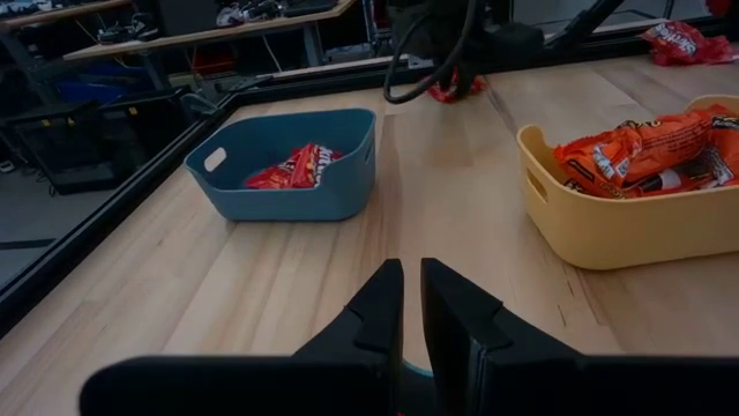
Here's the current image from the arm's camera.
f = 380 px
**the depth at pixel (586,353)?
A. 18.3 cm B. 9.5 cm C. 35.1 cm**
A

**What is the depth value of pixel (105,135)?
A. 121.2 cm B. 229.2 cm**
B

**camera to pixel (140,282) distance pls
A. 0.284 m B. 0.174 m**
A

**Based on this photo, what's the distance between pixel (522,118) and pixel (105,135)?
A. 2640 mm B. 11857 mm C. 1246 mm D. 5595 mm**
A

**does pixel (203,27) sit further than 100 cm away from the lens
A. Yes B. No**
A

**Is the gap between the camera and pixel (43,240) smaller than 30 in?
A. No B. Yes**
A

